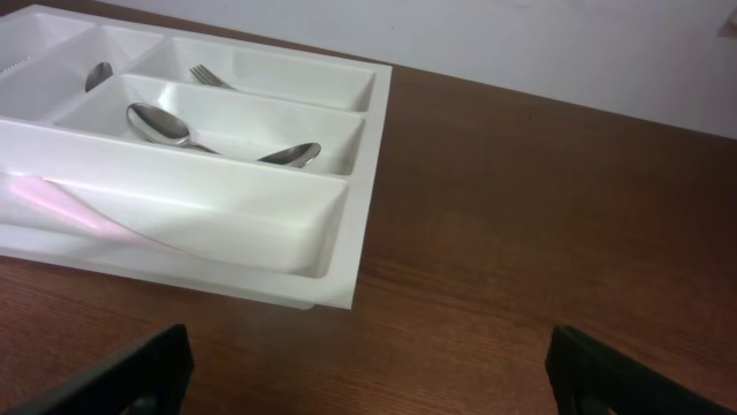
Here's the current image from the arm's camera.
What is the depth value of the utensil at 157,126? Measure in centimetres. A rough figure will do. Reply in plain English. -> About 35 cm from the camera.
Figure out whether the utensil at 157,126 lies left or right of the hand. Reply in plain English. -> Left, judging by the image.
